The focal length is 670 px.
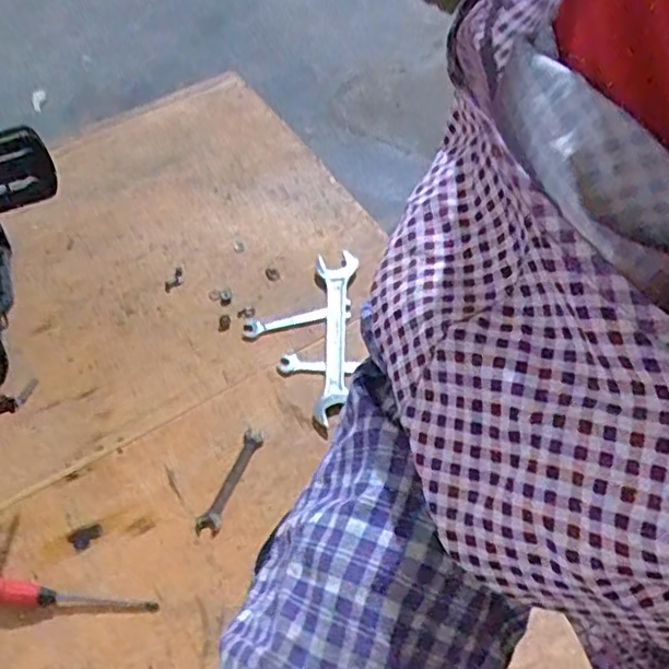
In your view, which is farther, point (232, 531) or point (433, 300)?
point (232, 531)

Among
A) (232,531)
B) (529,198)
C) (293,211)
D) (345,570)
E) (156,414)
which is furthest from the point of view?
(293,211)

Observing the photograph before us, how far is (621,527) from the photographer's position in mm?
194

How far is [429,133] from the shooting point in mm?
1286

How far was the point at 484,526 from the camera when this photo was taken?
9.10 inches

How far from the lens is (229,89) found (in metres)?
1.37

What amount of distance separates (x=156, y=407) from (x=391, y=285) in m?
0.71

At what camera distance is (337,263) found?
105.9 centimetres

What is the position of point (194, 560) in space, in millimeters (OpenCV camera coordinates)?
(-169, 271, 810)

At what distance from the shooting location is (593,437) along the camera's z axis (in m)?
0.21

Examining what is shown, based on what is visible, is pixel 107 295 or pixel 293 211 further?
pixel 293 211

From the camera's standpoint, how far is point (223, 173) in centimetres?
126.6

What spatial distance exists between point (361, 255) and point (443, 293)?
81.5 cm

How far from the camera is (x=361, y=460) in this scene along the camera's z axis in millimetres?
287

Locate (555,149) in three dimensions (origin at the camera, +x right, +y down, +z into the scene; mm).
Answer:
(71, -59, 216)

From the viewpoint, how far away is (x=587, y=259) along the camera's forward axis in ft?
0.70

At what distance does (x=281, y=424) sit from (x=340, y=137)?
1.953 feet

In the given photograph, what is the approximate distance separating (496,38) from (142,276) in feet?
2.84

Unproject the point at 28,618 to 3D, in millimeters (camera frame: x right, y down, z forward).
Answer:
(-350, 325, 771)

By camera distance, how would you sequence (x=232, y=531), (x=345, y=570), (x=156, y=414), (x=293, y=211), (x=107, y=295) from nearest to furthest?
(x=345, y=570) < (x=232, y=531) < (x=156, y=414) < (x=107, y=295) < (x=293, y=211)

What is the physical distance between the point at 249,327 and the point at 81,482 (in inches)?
12.25

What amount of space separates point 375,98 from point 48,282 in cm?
70.4

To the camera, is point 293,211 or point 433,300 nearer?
point 433,300
